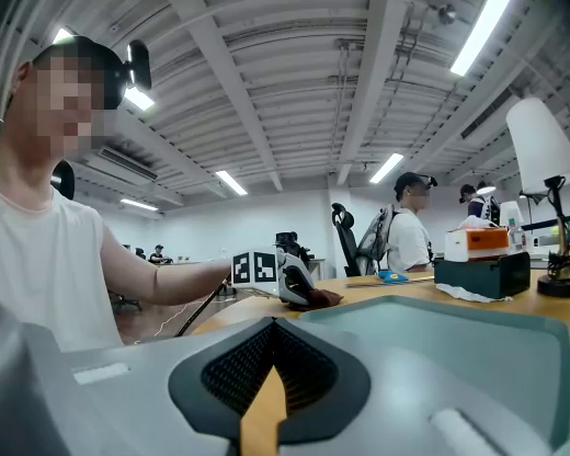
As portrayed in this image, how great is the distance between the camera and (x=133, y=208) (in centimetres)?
424.9

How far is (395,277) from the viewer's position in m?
0.50

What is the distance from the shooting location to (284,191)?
4522mm

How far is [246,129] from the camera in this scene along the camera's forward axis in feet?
8.60

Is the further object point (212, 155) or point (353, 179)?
point (353, 179)

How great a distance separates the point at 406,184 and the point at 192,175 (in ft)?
12.93

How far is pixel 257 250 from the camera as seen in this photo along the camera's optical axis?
274 millimetres

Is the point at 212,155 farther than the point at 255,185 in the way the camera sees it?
No

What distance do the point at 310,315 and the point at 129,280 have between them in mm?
387

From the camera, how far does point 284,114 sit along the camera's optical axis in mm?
2379

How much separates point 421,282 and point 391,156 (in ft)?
10.18

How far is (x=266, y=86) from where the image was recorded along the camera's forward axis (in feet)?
6.00

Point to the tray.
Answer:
(445, 345)

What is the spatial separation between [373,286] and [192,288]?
20.98 inches

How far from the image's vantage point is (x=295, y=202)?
4448 millimetres

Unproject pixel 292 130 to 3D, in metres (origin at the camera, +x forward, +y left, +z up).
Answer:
(2.765, -0.136, 1.738)

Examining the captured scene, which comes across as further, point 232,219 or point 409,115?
point 232,219

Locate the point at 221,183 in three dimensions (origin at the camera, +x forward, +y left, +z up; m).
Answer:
(4.281, 1.700, 1.224)
